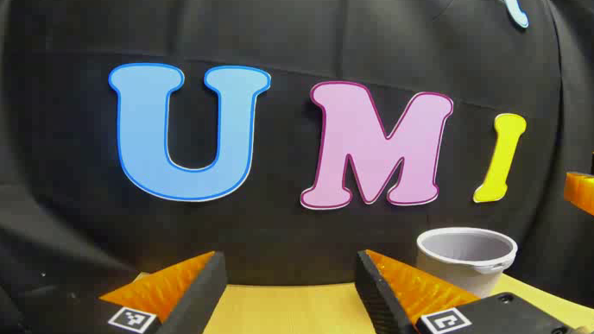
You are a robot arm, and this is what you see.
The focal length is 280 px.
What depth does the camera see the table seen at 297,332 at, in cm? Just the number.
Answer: 52.2
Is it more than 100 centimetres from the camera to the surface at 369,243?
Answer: Nope.
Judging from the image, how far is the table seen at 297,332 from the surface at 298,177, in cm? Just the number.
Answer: 40.9
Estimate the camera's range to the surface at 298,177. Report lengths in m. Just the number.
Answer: 0.581
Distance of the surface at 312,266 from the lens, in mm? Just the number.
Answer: 674
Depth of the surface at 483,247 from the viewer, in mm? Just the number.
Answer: 545
